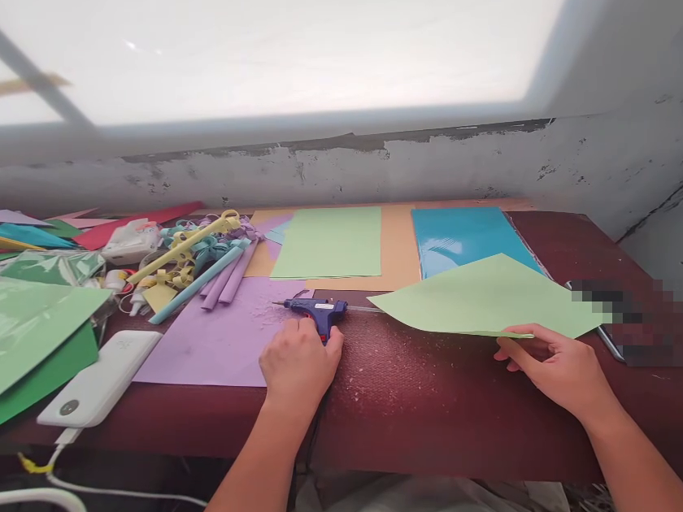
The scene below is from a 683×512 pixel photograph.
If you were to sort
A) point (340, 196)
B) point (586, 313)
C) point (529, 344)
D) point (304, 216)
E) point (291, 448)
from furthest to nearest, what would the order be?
point (340, 196), point (304, 216), point (586, 313), point (529, 344), point (291, 448)

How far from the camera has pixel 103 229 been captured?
721 mm

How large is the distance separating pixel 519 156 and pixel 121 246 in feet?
3.018

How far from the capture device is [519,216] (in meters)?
0.555

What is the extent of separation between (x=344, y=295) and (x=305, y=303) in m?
0.067

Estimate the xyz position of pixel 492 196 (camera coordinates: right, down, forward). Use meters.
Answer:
(0.419, -0.219, 0.688)

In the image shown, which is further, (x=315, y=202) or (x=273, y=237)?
(x=315, y=202)

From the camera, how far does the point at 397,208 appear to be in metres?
0.644

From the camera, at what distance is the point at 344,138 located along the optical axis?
60.2 cm

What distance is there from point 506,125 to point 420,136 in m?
0.181

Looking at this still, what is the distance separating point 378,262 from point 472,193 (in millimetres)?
429

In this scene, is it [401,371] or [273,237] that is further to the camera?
[273,237]

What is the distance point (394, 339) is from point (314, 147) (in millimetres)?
582

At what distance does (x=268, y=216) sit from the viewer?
2.290ft

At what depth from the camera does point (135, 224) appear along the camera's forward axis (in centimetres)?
61.8

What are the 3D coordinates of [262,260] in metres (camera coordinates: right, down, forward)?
(-0.161, 0.013, 0.553)

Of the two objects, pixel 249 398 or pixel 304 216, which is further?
pixel 304 216

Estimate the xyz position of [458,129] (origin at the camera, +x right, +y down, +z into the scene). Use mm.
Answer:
(255, -360, 558)

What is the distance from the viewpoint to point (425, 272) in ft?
1.483

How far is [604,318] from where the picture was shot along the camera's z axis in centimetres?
32.4

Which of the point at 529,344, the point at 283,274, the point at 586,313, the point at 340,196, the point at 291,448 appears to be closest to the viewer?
the point at 291,448

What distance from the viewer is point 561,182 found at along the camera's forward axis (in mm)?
635

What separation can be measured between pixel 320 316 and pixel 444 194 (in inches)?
22.30
